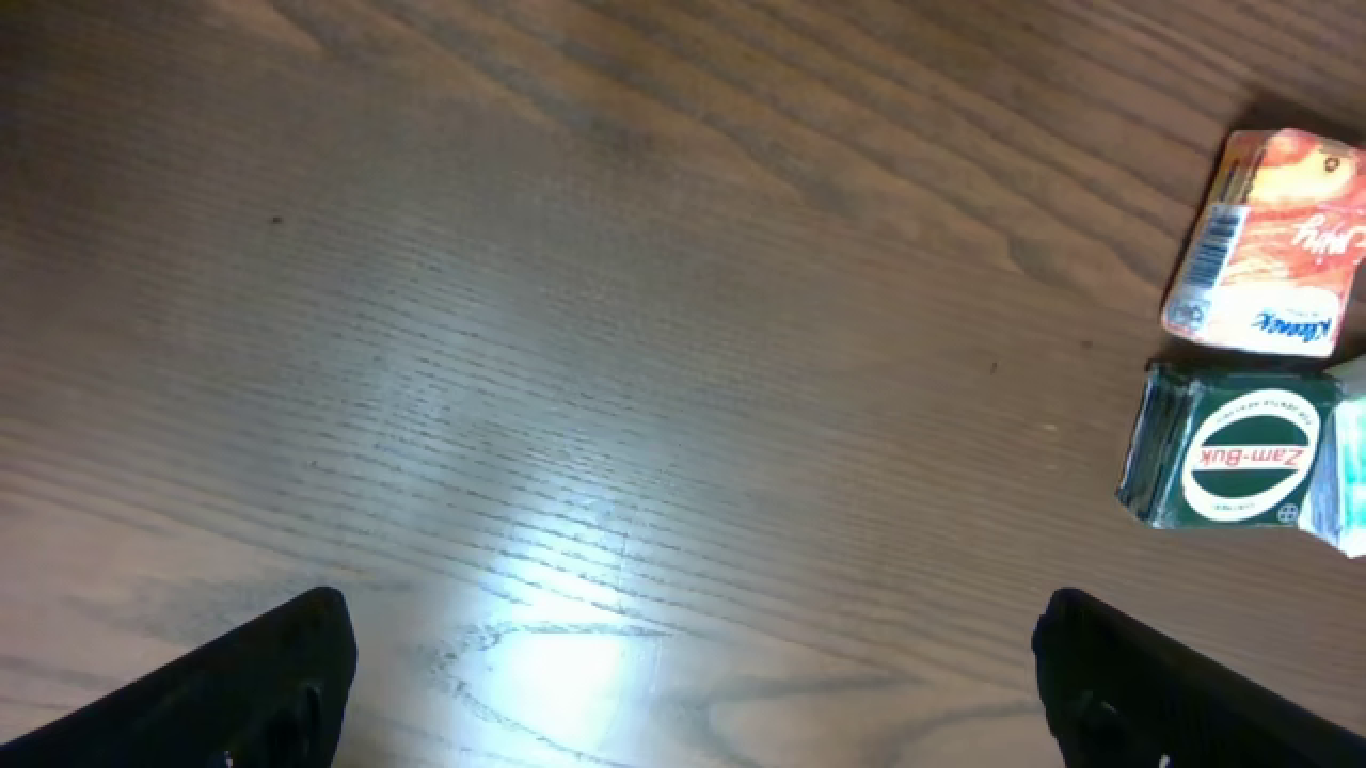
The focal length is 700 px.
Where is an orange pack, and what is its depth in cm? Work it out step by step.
Position in the image: (1260, 291)
Opposite edges: (1241, 347), (1312, 137)
Apparent size = sqrt((1312 - 1241)^2 + (347 - 137)^2) = 222 px
Actual size: about 7.2 cm
Depth = focal length * actual size / apparent size = 700 * 7.2 / 222 = 22.7 cm
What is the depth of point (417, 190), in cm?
23.1
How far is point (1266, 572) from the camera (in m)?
0.31
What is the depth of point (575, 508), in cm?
27.2
